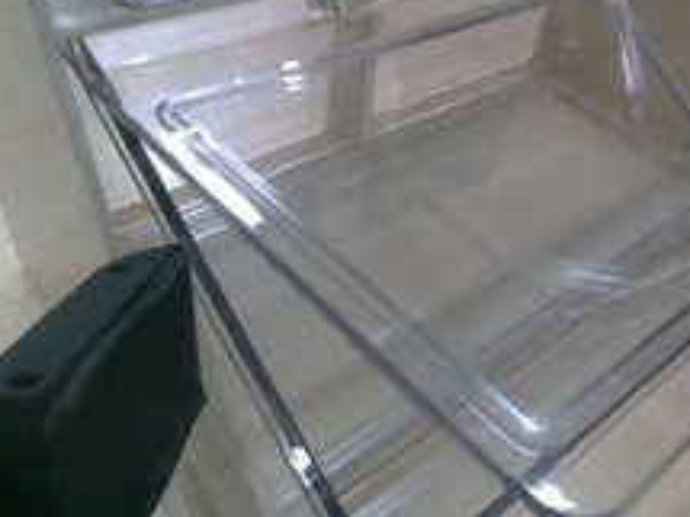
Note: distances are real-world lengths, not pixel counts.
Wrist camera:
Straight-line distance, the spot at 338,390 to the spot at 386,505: 3.8cm.
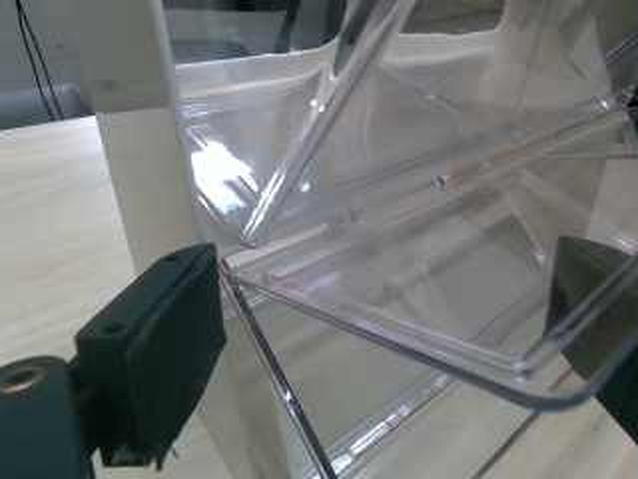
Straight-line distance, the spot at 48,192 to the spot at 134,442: 31.6cm.
